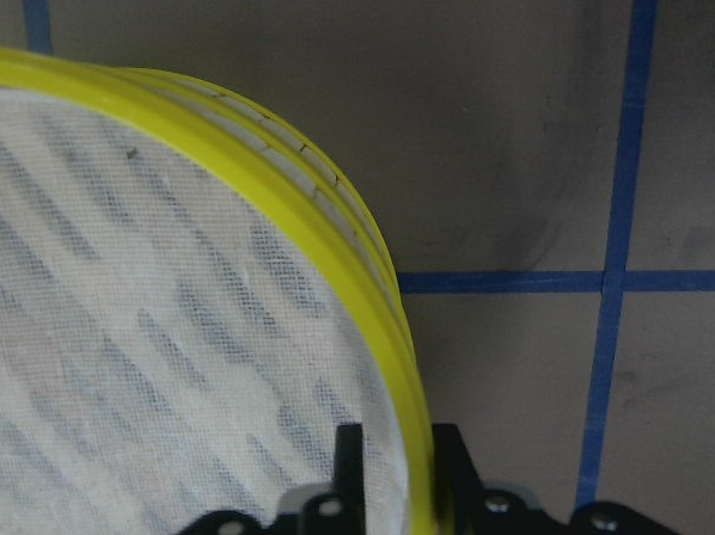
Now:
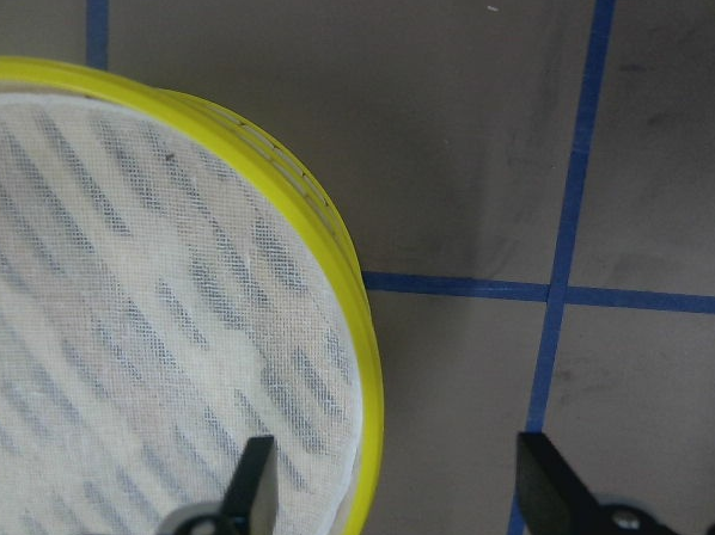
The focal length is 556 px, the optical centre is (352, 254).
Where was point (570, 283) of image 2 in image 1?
[629, 267]
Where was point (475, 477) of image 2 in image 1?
hidden
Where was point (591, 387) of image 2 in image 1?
[659, 387]
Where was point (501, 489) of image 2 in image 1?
[557, 507]
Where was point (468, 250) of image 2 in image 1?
[501, 237]
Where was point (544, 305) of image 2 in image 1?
[598, 295]
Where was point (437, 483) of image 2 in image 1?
hidden
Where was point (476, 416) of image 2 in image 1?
[523, 428]
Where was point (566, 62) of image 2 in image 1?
out of view
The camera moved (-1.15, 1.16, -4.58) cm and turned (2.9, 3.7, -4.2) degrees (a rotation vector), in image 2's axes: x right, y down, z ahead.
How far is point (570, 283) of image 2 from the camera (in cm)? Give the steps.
Match in image 1: (629, 267)
Lens distortion: small
Without the rotation = (629, 267) rotated by (-2.9, -3.7, 4.2) degrees = (584, 313)
Shift in y = 313 − 283 = 30 px
Pixels from centre = 313 − 254 = 59 px
Depth = (focal length × move down − pixels from centre × move ahead) ÷ shift = (556 × 1.16 − 59 × (-4.58)) ÷ 30 = (644.96 − (-270.22)) ÷ 30 = 915.18 ÷ 30 = 30.5 cm
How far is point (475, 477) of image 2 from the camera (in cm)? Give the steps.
Match in image 1: hidden, so can't triangulate
Depth by eye ≈ 32.1 cm
